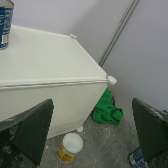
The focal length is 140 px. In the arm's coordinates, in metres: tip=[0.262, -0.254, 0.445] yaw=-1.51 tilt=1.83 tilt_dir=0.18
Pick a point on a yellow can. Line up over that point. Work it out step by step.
Yellow can: at (70, 146)
Where the gripper would land: (58, 157)
Offset right in the image ≈ 0.073 m
Offset up in the image ≈ 0.157 m
Image right, in the arm's axes = (cos(yaw), sin(yaw)) = (cos(-1.51), sin(-1.51)) = (0.061, -0.998)
Image up, in the arm's axes = (-sin(yaw), cos(yaw)) = (0.998, 0.061)
Move = offset right × image right + offset up × image up = 0.073 × (0.061, -0.998) + 0.157 × (0.998, 0.061) = (0.161, -0.063) m
New position = tip + move = (0.262, -0.254) + (0.161, -0.063) = (0.423, -0.317) m
Length of the move = √(0.161² + (-0.063)²) = 0.173 m
Lined up to begin with (within 0.02 m)? 0.173 ≥ 0.02, so no
